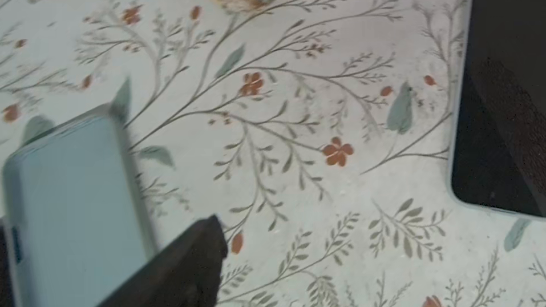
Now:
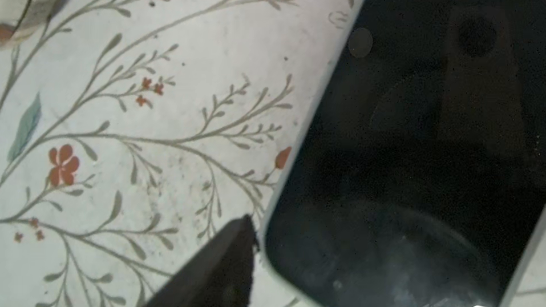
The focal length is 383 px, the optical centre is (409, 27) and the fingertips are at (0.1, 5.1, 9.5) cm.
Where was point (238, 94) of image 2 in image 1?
[365, 57]
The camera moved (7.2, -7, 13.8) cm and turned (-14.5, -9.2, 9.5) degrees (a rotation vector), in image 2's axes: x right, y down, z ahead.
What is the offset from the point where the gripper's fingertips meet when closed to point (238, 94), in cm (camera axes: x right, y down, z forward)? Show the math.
Match in image 1: (365, 57)
Lens distortion: small
Without the rotation = (365, 57) rotated by (14.5, 9.2, -9.5) degrees = (424, -39)
Disparity in x = 424 - 238 = 186 px
Pixels from centre = 424 - 409 = 15 px
Depth = (focal length · move right - pixels from centre · move ahead) / disparity = (383 · 7.2 - 15 · 13.8) / 186 = (2757.6 - 207) / 186 = 2550.6 / 186 = 13.7 cm
Right of the camera ≈ -6.1 cm
Down from the camera ≈ 2.2 cm
Offset = (right, down, depth) - fingertips = (-6.1, 2.2, 13.7) - (0.1, 5.1, 9.5) = (-6.2, -2.9, 4.2) cm
Between the fingers? no
